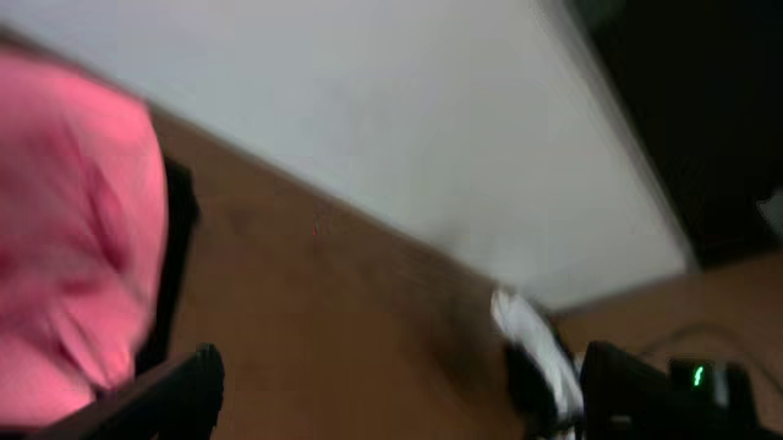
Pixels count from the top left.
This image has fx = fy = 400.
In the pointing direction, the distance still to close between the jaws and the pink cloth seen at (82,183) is 16.1cm.
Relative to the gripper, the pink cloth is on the left.
